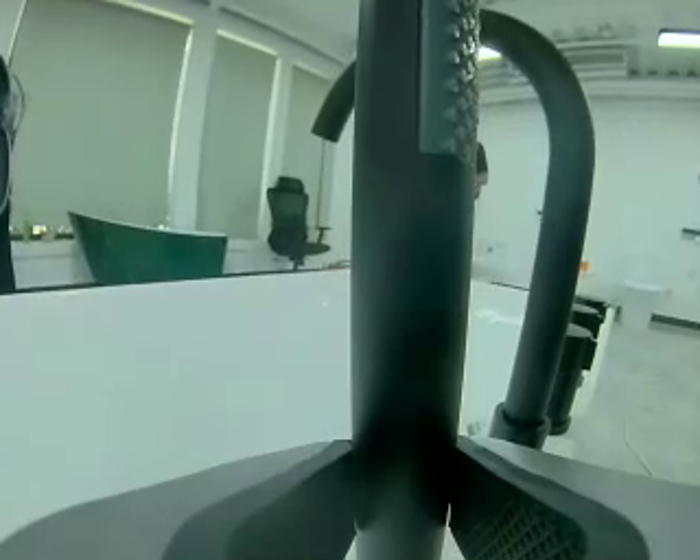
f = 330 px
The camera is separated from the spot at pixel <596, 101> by 288 cm.
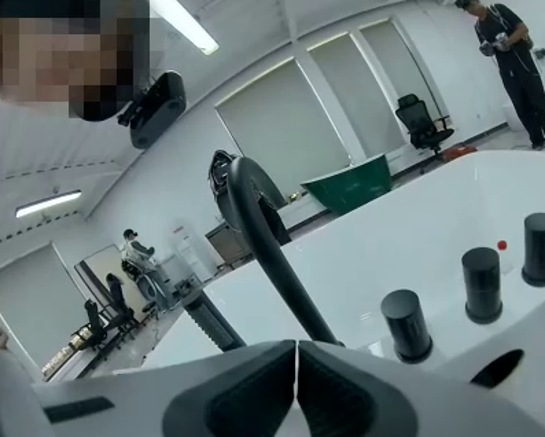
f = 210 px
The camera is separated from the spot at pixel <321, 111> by 302 cm.
